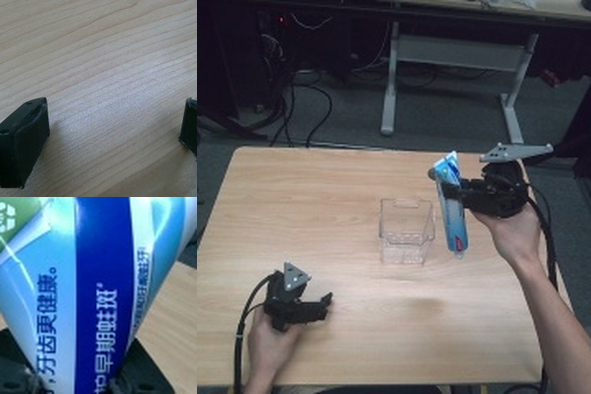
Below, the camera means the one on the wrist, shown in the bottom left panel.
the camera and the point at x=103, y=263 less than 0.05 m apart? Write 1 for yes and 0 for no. 0
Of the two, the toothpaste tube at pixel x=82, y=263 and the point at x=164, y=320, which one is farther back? point at x=164, y=320
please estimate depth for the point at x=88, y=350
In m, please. 0.079
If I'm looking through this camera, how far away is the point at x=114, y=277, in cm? 7.6
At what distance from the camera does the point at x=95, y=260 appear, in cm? 7.4
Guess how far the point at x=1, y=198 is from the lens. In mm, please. 71
